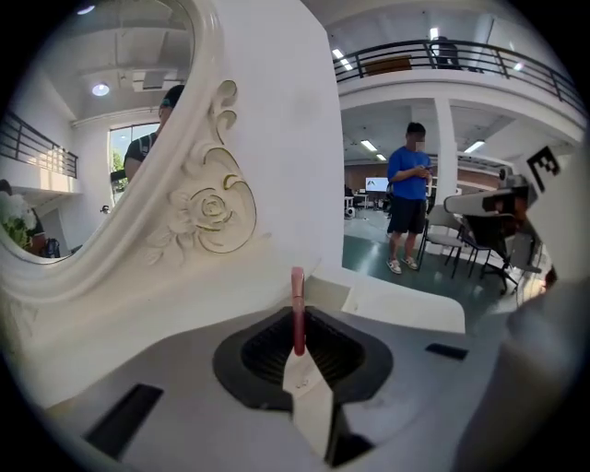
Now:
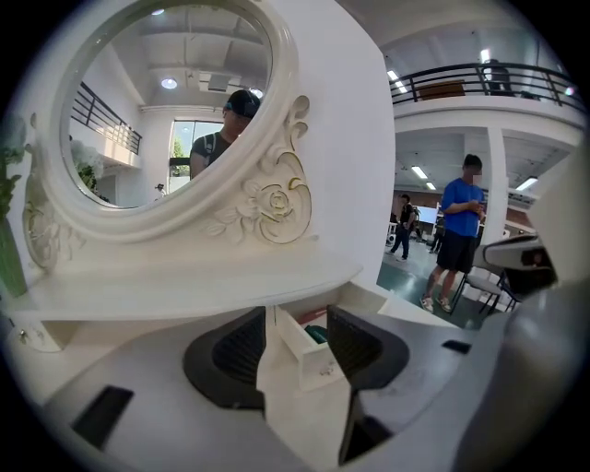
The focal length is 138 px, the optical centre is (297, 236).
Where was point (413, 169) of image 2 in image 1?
[362, 143]
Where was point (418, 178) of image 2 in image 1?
[368, 151]
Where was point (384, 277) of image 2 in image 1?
[349, 248]
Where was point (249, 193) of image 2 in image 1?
[178, 205]
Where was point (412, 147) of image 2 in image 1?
[360, 122]
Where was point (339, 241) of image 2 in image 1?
[296, 229]
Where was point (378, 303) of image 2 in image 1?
[343, 294]
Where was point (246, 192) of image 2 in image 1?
[175, 205]
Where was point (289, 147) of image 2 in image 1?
[217, 141]
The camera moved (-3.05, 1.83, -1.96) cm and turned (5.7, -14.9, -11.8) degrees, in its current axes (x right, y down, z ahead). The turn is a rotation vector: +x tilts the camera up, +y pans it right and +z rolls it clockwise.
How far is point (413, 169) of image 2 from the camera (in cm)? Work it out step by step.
In image 1: (362, 143)
Lens distortion: too large to triangulate
Depth ≈ 320.1 cm
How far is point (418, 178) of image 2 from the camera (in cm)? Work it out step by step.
In image 1: (368, 151)
Lens distortion: too large to triangulate
Depth ≈ 355.5 cm
